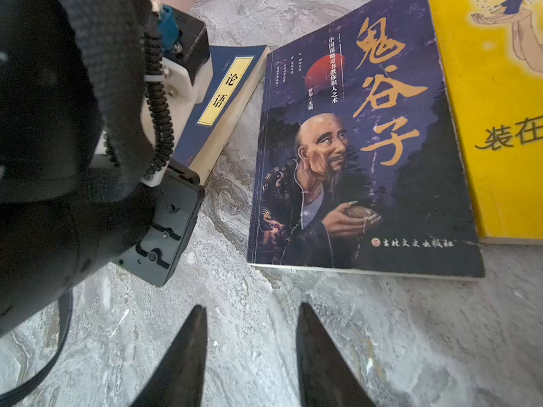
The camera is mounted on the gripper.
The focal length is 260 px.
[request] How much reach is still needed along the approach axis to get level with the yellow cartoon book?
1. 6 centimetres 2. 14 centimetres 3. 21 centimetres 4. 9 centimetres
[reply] 2
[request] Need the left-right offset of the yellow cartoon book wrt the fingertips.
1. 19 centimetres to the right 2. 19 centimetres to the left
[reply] 1
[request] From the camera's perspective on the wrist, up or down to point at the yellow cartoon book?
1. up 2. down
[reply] 1
